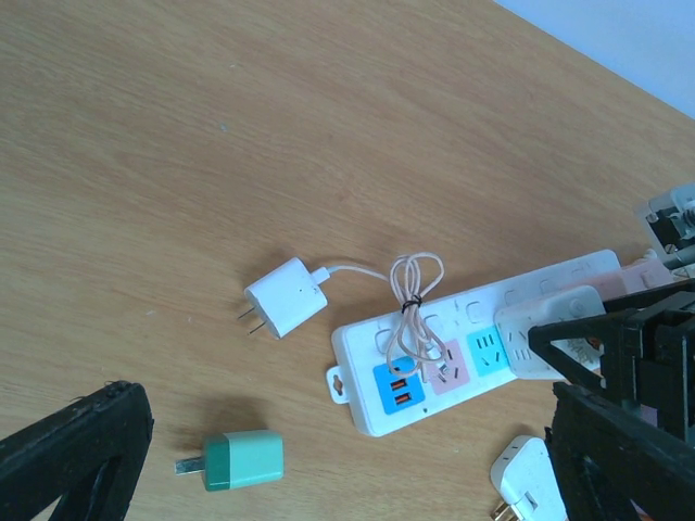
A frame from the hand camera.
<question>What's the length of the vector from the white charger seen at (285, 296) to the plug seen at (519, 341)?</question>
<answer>7.0 inches</answer>
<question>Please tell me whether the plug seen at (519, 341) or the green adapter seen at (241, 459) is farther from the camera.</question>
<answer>The plug</answer>
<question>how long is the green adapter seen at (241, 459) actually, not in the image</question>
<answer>2.5 inches</answer>
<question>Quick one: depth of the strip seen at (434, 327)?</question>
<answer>12.6 inches</answer>
